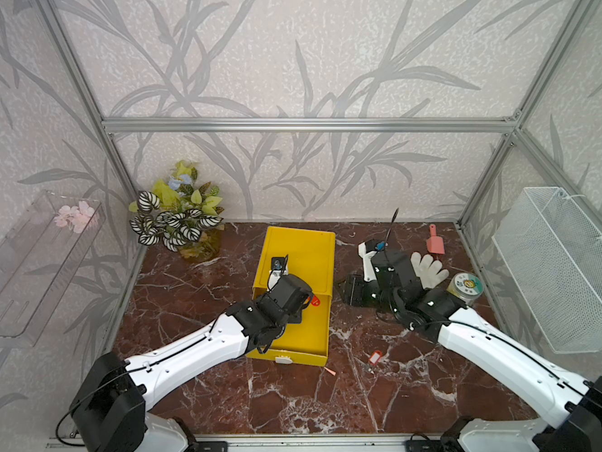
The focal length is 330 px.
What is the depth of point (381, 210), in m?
1.247
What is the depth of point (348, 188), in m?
1.170
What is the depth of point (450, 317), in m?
0.530
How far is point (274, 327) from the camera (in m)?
0.601
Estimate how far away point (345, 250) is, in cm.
115.0
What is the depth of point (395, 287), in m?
0.598
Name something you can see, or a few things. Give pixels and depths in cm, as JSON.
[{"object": "pink plastic scoop", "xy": [436, 245], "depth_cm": 113.2}]
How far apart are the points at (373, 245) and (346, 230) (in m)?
0.510
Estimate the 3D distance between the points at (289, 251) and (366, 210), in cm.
51.0
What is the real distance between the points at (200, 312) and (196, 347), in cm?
52.1
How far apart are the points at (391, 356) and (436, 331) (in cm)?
40.9
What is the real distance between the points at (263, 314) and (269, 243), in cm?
30.3
